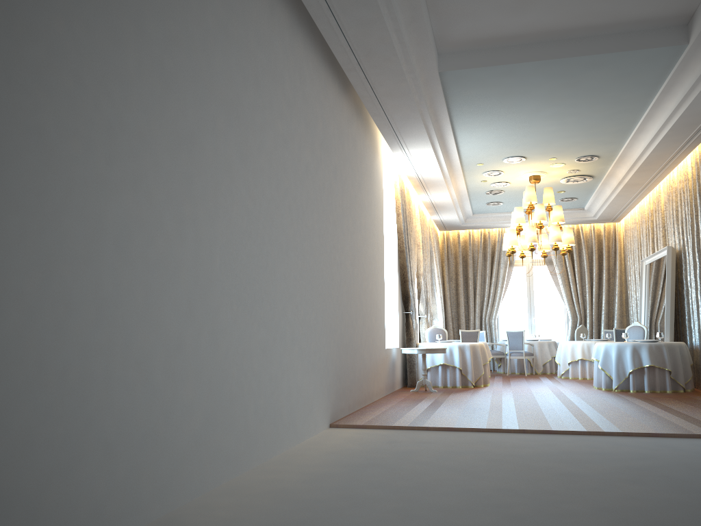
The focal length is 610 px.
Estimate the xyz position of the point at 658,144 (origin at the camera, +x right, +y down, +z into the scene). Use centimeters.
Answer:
(505, -194, 994)

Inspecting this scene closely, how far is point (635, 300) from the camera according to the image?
15.5 m

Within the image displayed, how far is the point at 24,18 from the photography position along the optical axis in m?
2.56

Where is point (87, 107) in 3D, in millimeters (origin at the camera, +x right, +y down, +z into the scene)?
(-1271, -752, 2932)

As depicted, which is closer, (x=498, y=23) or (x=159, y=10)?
(x=159, y=10)

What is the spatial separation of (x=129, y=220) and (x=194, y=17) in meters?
1.62

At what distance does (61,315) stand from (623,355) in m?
9.96

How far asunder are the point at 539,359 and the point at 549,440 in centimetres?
993

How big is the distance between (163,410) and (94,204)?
1.26 m

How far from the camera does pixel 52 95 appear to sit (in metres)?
2.70

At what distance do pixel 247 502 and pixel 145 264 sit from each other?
1581 millimetres

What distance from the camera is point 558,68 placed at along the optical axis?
25.2 feet

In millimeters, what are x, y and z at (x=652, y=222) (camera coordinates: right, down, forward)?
(6788, -899, 13635)

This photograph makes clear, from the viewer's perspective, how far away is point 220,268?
14.0 feet

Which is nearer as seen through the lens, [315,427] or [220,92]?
[220,92]

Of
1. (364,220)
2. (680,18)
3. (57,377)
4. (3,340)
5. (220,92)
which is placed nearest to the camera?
(3,340)

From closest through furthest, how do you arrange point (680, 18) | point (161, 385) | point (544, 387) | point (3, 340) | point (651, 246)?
point (3, 340), point (161, 385), point (680, 18), point (544, 387), point (651, 246)

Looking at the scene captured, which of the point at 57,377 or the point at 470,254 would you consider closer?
the point at 57,377

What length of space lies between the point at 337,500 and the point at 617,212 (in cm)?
1386

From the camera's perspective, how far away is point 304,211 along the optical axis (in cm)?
616

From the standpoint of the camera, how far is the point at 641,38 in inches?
284

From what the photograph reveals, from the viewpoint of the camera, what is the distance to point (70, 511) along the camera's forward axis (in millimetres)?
2714

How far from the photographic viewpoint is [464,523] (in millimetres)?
3257
